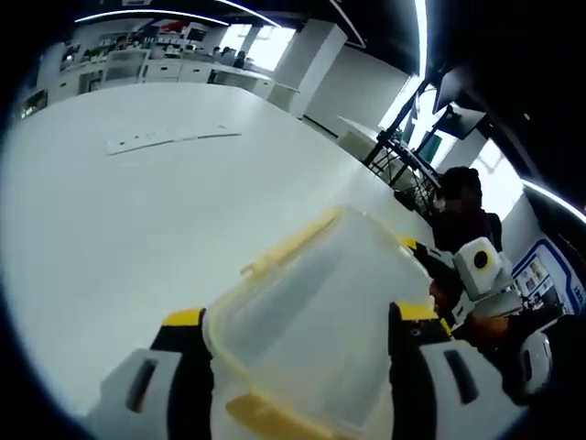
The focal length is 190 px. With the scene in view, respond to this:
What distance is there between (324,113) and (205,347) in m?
5.273

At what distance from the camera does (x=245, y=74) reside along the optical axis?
213.5 cm

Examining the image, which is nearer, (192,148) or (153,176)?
(153,176)

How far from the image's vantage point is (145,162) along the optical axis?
21.2 centimetres

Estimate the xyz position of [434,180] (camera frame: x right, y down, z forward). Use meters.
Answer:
(0.552, -0.155, 0.620)

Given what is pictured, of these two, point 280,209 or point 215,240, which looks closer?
point 215,240

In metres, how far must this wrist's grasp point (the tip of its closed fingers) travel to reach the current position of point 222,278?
0.079

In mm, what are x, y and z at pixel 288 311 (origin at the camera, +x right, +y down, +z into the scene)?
(-8, 89, 171)

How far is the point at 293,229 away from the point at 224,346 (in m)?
0.172

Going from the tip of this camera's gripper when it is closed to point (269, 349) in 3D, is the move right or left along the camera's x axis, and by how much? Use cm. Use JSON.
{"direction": "left", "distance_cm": 2.1}

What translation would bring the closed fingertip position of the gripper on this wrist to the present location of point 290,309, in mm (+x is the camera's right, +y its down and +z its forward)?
(-3, 38, 49)

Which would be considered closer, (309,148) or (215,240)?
(215,240)

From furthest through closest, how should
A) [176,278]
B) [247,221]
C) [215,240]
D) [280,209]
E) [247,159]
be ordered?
[247,159] > [280,209] > [247,221] > [215,240] > [176,278]

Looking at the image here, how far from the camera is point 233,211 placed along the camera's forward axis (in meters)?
0.233

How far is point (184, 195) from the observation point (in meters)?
0.210

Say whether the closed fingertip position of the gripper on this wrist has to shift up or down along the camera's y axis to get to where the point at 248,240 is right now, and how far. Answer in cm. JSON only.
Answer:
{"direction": "up", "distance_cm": 2.6}

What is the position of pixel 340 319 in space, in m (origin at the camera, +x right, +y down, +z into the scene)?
(0.047, 0.109, 0.186)

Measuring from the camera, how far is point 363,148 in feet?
7.616

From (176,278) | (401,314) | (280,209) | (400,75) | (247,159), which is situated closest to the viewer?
(401,314)

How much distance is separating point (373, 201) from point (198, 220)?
420 millimetres

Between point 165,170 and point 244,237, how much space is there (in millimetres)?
158

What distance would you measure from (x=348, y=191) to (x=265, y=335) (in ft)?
1.216

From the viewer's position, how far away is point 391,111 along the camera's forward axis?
3668 mm

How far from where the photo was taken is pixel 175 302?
5.00 inches

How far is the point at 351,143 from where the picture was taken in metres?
2.550

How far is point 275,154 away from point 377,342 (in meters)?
0.392

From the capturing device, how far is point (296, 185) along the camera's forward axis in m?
0.347
